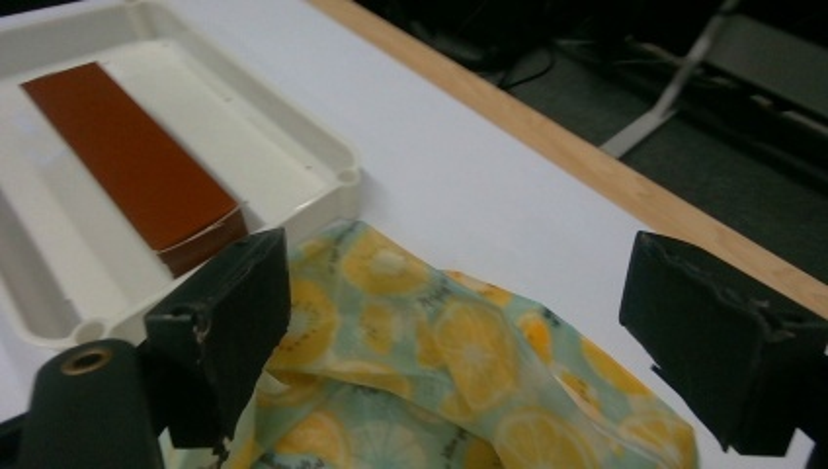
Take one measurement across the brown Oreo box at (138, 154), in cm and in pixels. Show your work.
Actual size: about 4.8 cm
Endpoints: (103, 186), (165, 132)
Apparent size = sqrt((165 - 103)^2 + (186 - 132)^2) = 82 px
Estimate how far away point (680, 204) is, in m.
0.39
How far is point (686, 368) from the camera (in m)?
0.08
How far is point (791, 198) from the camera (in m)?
1.39
